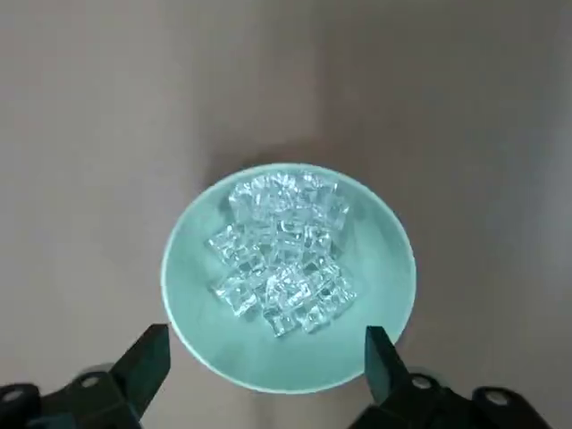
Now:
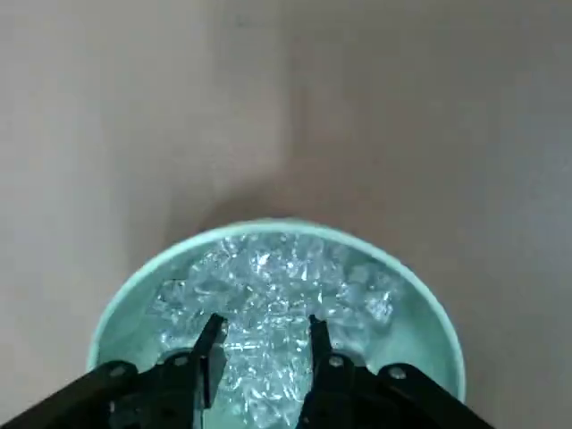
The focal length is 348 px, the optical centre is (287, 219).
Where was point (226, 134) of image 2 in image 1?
[247, 102]
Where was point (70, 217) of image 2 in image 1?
[127, 168]
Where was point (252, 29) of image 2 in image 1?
[267, 21]
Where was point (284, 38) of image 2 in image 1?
[291, 29]
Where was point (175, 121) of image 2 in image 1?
[208, 92]
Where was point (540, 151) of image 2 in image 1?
[486, 113]
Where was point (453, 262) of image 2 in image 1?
[421, 201]
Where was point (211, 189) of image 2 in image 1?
[235, 145]
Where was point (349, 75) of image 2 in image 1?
[339, 56]
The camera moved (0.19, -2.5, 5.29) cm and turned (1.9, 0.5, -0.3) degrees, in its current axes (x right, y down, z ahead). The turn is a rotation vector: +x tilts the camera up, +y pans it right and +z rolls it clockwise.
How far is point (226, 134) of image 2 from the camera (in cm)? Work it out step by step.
In image 1: (247, 102)
Lens distortion: small
With the camera's turn undone = (247, 102) rotated by (-1.9, -0.5, 0.3) degrees = (245, 114)
Shift in y = 114 - 134 = -20 px
Pixels from centre = 114 - 219 = -105 px
Depth = (focal length · move down - pixels from centre · move ahead) / shift = (348 · (-2.5) - (-105) · 5.29) / (-20) = (-870 - (-555.45)) / (-20) = -314.55 / (-20) = 15.7 cm
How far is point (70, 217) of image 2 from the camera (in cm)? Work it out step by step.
In image 1: (127, 168)
Lens distortion: small
With the camera's turn undone = (127, 168) rotated by (-1.9, -0.5, 0.3) degrees = (124, 179)
Shift in x = 124 - 70 = 54 px
Pixels from centre = 124 - 287 = -163 px
Depth = (focal length · move right - pixels from centre · move ahead) / shift = (348 · 0.19 - (-163) · 5.29) / 54 = (66.12 - (-862.27)) / 54 = 928.39 / 54 = 17.2 cm
